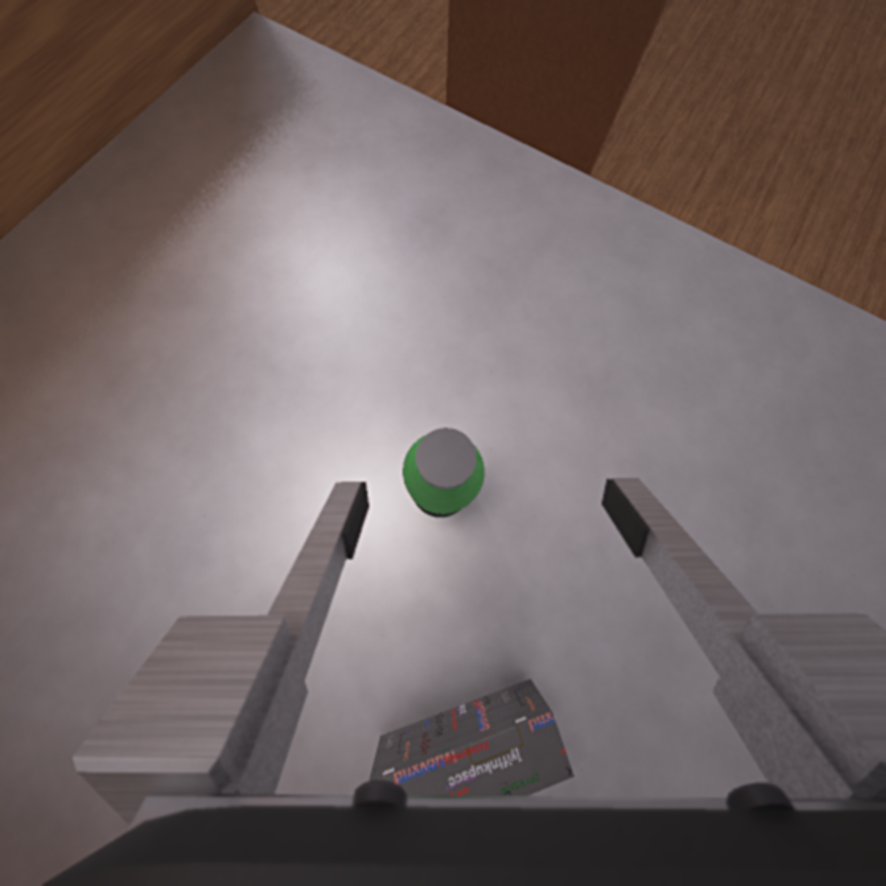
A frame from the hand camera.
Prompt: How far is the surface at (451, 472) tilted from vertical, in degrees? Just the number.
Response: 90

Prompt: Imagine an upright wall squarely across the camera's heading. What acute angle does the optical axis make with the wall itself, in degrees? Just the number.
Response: 14

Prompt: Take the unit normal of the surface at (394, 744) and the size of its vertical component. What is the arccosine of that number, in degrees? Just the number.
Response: 90

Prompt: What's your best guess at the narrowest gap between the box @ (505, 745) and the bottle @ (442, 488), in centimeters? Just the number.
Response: 13.7

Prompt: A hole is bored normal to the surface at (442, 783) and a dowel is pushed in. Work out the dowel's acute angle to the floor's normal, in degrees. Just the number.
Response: 0

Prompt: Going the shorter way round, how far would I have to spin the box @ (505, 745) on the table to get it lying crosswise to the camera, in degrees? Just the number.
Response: 18

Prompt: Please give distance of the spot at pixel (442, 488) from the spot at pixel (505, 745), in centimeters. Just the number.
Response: 17.7

